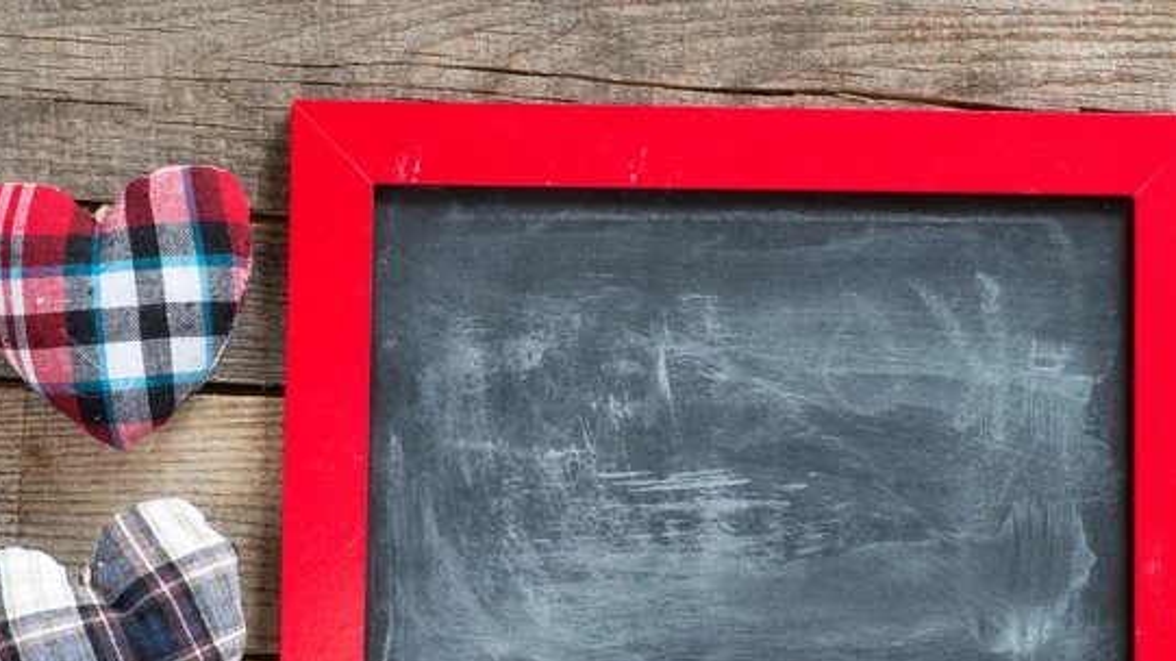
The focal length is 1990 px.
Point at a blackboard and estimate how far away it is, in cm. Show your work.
Pixel: (748, 468)
Endpoints: (370, 462), (1127, 481)
Apparent size = √((1127 - 370)² + (481 - 462)²) = 757 px
Real size ≈ 20.5 cm
Distance = focal length · real size / apparent size = 1990 · 20.5 / 757 = 53.9 cm
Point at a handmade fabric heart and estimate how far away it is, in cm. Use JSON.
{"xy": [109, 638], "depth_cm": 52.5}
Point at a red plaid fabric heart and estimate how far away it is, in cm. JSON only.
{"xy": [111, 292], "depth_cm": 52.5}
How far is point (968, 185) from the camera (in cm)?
53.7
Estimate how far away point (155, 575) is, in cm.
52.4
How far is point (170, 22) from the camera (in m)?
0.556
